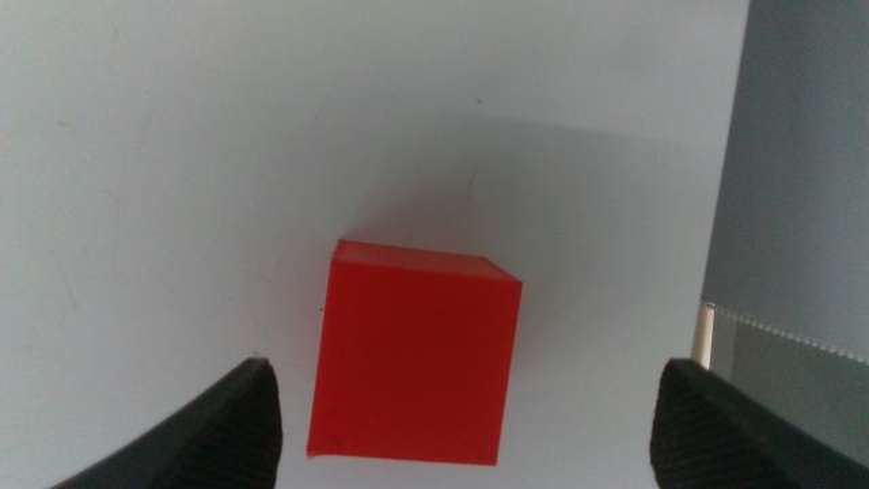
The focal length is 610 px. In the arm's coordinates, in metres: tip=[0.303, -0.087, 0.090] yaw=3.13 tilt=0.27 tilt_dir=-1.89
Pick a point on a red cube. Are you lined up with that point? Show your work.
Red cube: at (413, 349)
Where the gripper would land: (451, 359)
Offset right in the picture: about -0.009 m
Offset up in the picture: about 0.003 m
Picture right, in the arm's axes = (cos(yaw), sin(yaw)) = (cos(3.13), sin(3.13)) = (-1.000, 0.012)
Picture up, in the arm's axes = (-sin(yaw), cos(yaw)) = (-0.012, -1.000)
Move = offset right * picture right + offset up * picture up = -0.009 * (-1.000, 0.012) + 0.003 * (-0.012, -1.000) = (0.009, -0.003) m
Target = tip + move = (0.303, -0.087) + (0.009, -0.003) = (0.312, -0.090) m
Length of the move = sqrt(0.009^2 + (-0.003)^2) = 0.009 m
Lined up (within 0.02 m)? 0.009 < 0.02, so yes
